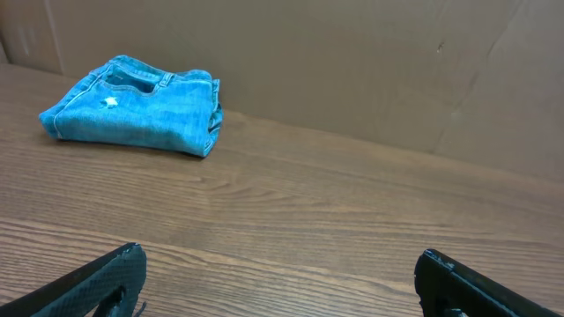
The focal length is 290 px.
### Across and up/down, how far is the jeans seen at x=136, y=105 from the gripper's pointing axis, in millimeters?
Left 221 mm, down 43 mm

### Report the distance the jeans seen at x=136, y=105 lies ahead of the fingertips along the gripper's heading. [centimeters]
34.8 cm

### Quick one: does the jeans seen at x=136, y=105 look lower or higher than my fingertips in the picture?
Higher

